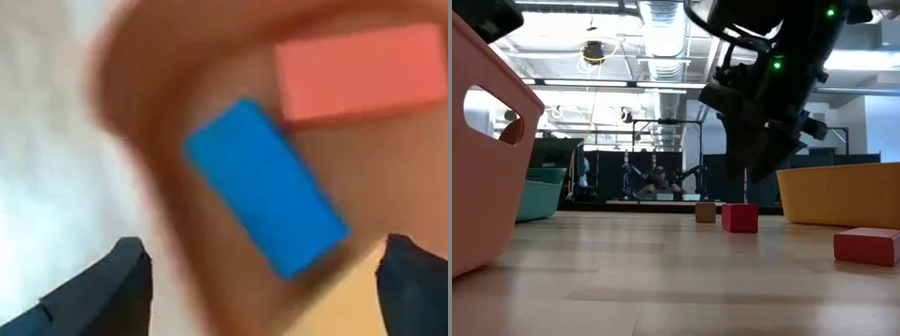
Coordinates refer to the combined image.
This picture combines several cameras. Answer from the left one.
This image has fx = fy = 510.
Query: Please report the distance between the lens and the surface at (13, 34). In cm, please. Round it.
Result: About 21 centimeters
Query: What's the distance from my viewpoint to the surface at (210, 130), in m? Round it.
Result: About 0.18 meters
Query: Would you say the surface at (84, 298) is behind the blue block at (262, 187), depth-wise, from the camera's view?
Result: No
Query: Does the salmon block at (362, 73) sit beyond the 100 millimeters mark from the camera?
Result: Yes
